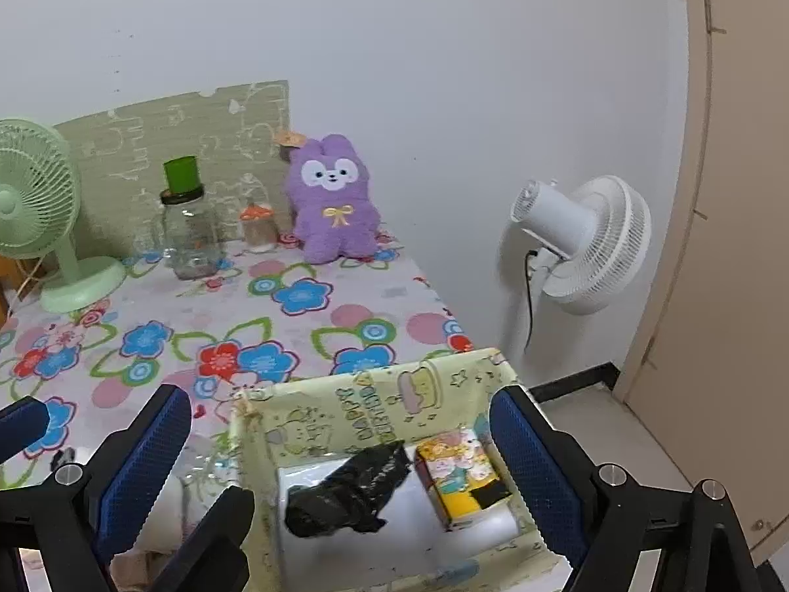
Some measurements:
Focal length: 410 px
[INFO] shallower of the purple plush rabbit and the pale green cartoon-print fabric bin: pale green cartoon-print fabric bin
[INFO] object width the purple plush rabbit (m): 0.120
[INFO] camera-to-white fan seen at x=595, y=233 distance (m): 0.633
